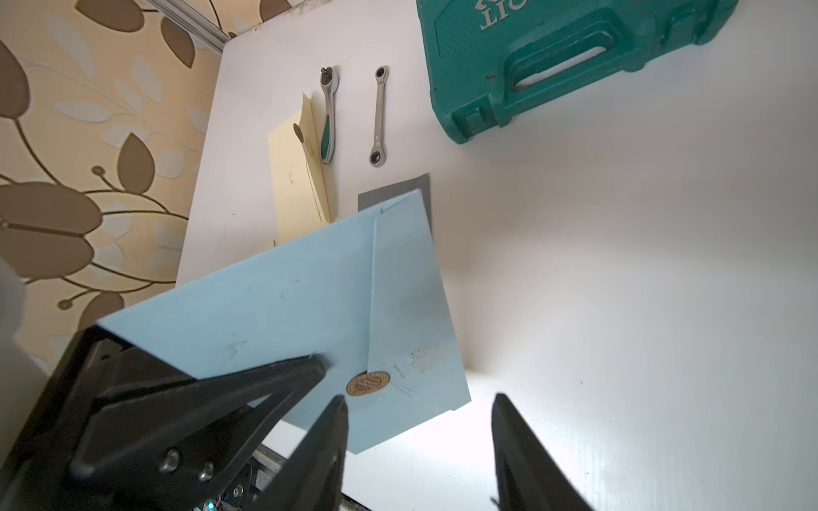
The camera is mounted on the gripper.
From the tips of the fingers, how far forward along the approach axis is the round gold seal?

0.067 m

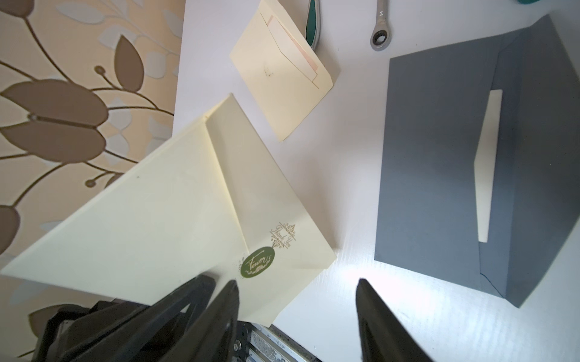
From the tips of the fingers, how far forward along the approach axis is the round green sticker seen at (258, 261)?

0.060 m

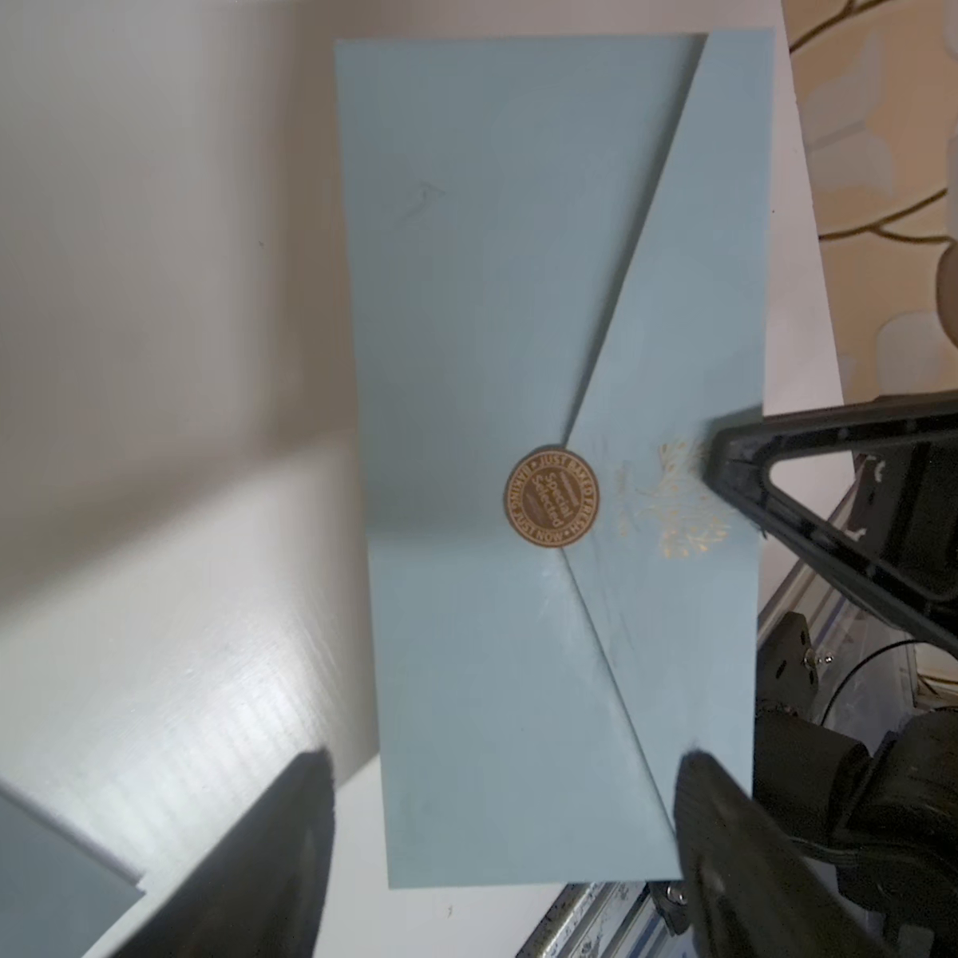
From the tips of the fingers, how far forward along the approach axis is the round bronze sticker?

0.064 m

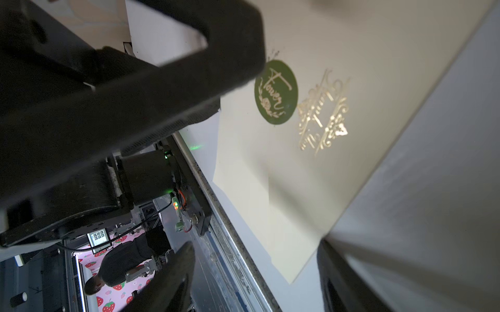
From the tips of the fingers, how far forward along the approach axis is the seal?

0.034 m

